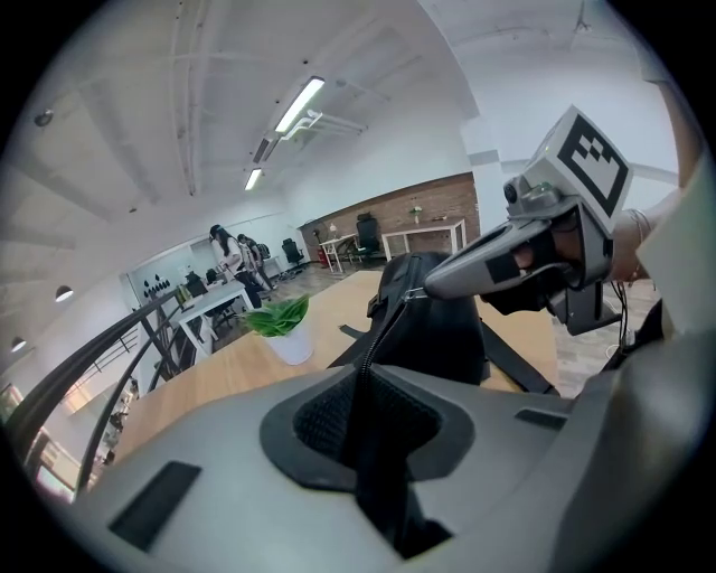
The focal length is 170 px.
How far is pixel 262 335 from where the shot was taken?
12.28 inches

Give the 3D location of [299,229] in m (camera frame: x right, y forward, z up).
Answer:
(-2.050, 5.496, 1.896)

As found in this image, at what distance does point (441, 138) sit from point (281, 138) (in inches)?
101.21

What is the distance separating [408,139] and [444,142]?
609 millimetres

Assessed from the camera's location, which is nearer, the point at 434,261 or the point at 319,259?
the point at 434,261

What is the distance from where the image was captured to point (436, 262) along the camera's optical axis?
0.632 feet

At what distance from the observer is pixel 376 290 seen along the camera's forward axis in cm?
63.2

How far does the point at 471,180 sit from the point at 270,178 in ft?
17.33

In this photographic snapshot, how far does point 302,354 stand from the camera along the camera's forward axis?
35.2 centimetres

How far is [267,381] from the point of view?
1.049 feet

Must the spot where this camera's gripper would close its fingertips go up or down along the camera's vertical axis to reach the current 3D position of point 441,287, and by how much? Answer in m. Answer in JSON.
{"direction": "up", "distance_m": 0.052}

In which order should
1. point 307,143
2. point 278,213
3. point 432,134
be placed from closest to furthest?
point 432,134 < point 307,143 < point 278,213

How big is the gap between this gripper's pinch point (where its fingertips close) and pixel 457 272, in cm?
9.2

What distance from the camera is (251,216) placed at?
475.9 centimetres

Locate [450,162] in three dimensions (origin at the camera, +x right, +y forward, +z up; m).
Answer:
(1.399, 2.071, 1.872)

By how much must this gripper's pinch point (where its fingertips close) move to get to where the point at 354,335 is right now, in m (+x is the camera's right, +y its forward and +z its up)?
(-0.020, 0.300, -0.072)

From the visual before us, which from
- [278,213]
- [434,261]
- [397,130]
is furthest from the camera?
[278,213]

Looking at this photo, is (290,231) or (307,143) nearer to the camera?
(307,143)

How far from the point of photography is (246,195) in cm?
454.5

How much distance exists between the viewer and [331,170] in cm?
349.2

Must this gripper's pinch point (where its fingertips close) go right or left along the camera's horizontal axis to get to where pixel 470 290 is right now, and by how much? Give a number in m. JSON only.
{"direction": "right", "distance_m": 0.077}

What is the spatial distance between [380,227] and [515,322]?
11.344ft

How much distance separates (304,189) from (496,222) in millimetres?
4642

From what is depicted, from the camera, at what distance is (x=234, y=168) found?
3343mm

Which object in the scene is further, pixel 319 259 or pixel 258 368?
pixel 319 259

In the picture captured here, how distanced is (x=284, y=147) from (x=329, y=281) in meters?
3.22

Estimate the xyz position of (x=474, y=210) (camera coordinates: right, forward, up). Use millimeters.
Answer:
(1820, 2227, 1163)
